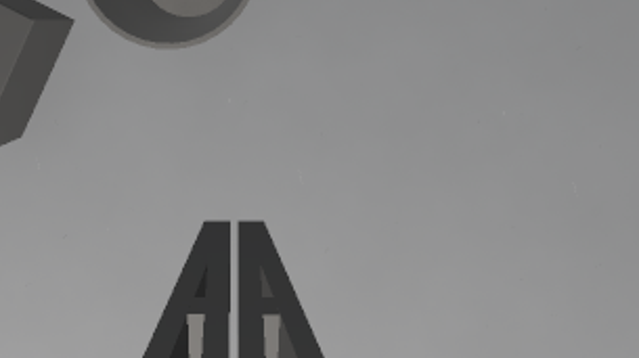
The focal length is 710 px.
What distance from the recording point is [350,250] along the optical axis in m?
0.450

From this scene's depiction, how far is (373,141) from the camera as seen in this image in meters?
0.436

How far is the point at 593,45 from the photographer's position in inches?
16.91

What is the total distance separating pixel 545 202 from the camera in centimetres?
44.9

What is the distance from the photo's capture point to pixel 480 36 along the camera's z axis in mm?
425

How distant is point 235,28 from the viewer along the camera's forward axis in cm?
41.7

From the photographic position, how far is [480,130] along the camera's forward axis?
43.7 centimetres
